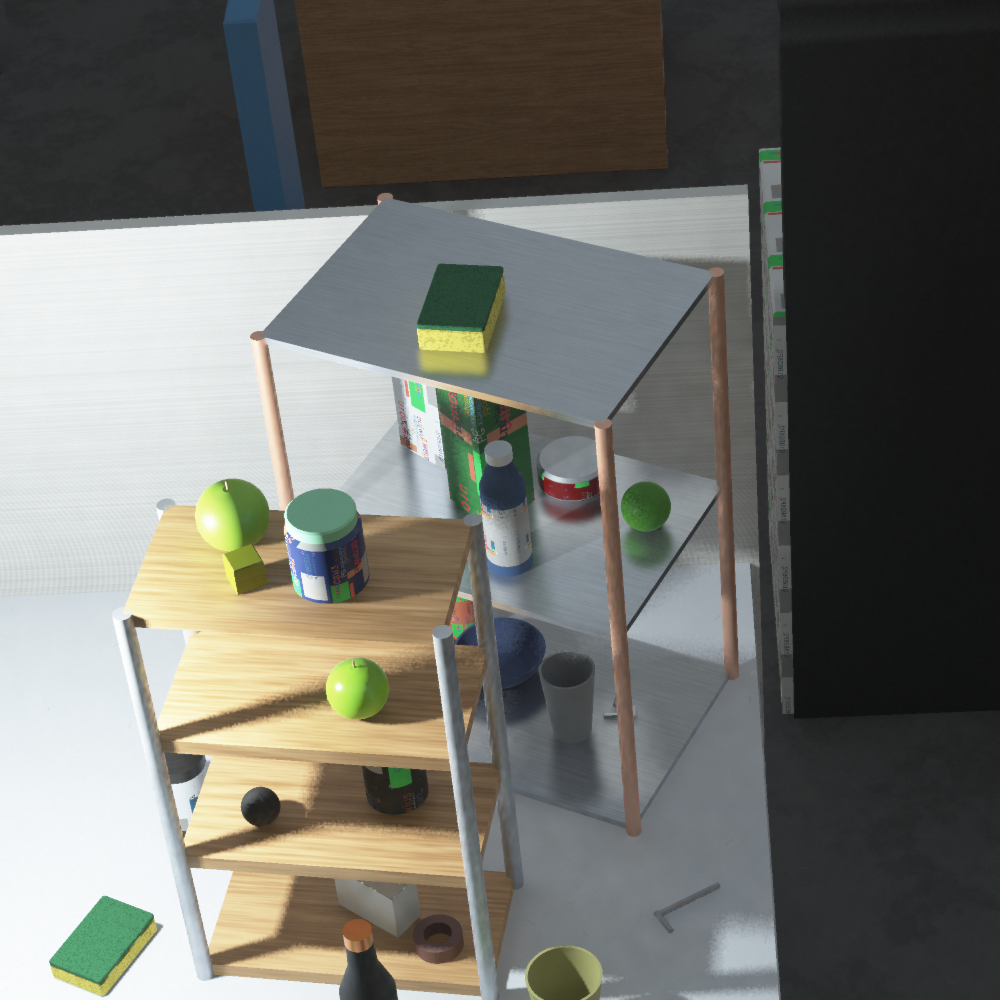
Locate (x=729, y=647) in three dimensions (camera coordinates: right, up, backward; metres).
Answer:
(0.278, -0.178, -3.355)

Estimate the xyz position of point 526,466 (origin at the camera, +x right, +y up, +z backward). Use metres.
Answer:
(0.030, 0.038, -3.164)

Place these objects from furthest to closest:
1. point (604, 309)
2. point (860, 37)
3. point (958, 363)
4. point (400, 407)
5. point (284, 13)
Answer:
point (284, 13)
point (958, 363)
point (860, 37)
point (400, 407)
point (604, 309)

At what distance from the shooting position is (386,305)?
301.1 centimetres

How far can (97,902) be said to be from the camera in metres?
3.16

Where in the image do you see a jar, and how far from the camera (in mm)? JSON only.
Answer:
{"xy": [326, 546], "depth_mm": 2682}

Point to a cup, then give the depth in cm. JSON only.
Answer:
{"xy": [569, 694], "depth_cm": 325.1}

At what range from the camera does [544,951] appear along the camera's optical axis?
9.741ft

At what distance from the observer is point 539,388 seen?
113.24 inches

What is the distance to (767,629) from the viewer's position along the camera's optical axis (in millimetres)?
4413

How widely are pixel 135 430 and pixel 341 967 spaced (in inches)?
29.85

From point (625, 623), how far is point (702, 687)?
1.319 ft

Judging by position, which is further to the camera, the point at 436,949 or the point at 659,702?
the point at 659,702

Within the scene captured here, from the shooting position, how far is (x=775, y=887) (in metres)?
4.00

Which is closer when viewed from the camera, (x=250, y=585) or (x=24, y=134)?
(x=250, y=585)

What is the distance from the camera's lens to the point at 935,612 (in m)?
4.10

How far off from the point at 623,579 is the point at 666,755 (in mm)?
301

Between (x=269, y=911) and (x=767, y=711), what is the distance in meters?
1.32

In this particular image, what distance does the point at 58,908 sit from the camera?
319.4 cm
